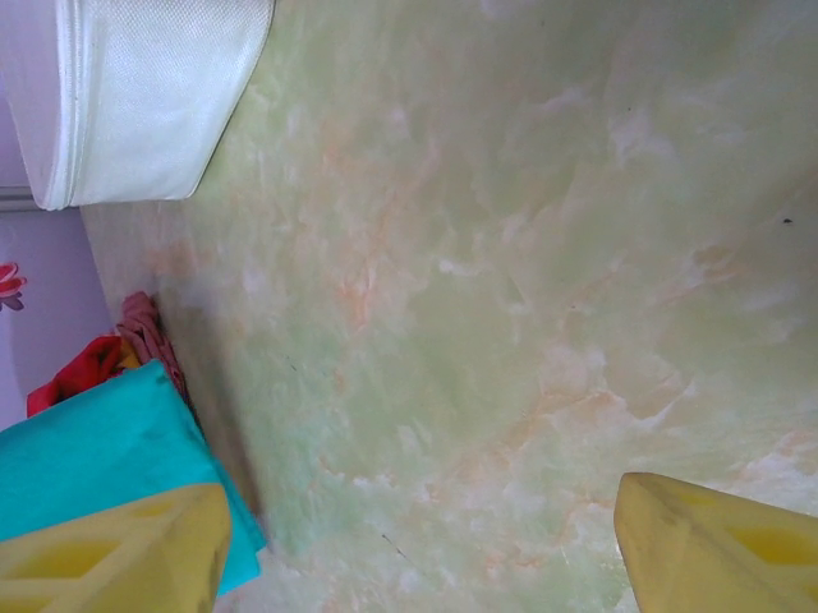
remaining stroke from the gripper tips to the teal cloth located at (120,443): 19 centimeters
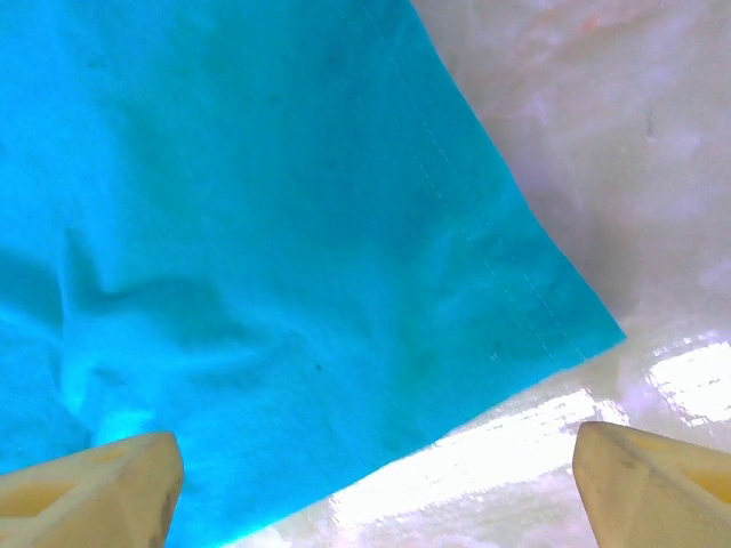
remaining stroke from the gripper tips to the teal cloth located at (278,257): 7 centimeters
